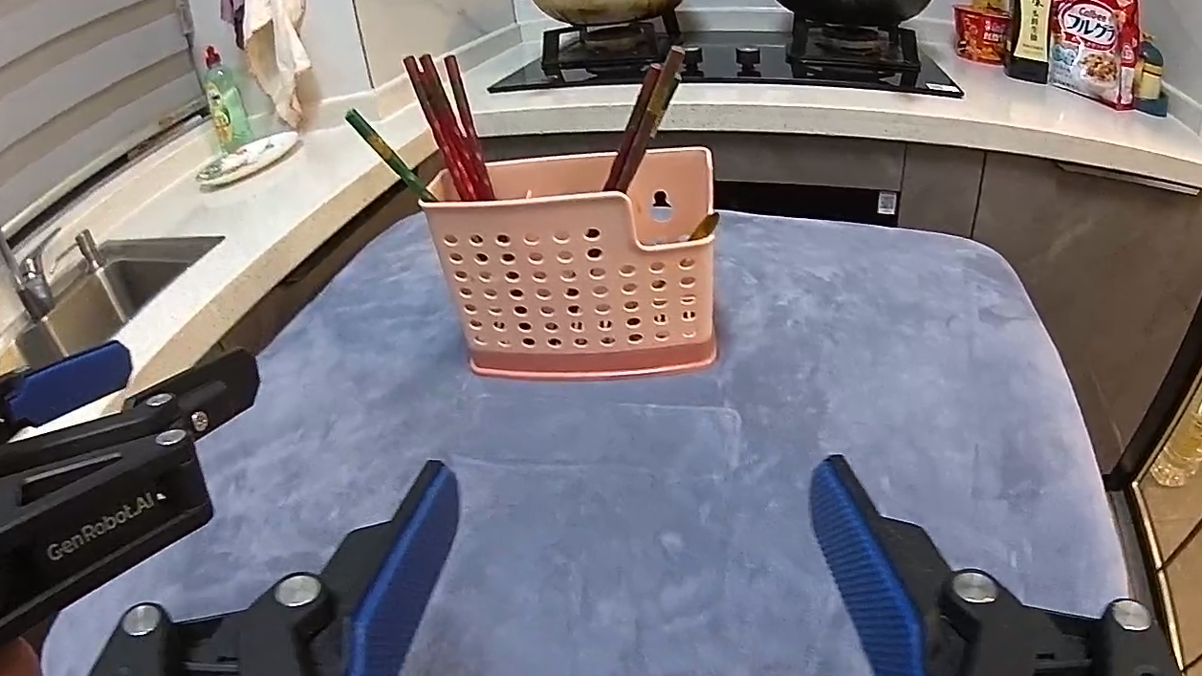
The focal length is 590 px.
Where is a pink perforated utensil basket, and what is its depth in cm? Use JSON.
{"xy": [570, 278], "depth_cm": 37.9}
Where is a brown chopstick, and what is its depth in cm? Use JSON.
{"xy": [676, 54], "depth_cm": 27.8}
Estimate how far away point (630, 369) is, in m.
0.425
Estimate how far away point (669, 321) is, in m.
0.401
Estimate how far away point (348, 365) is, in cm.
46.0
